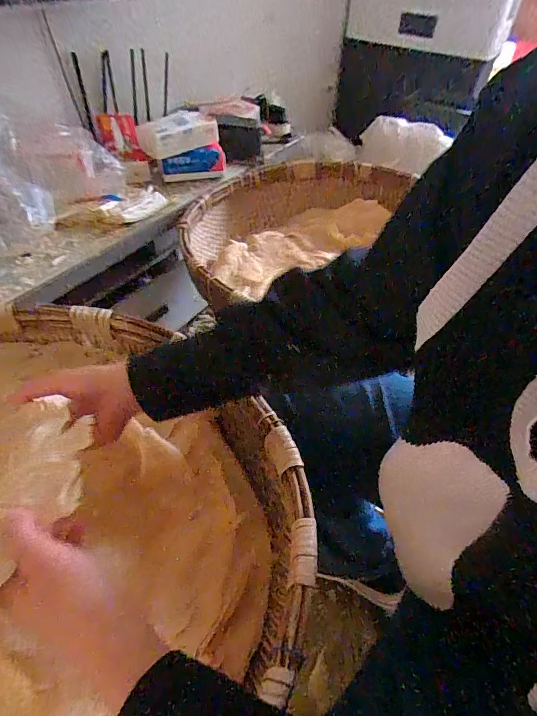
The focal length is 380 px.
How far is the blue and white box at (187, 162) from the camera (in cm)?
88.4
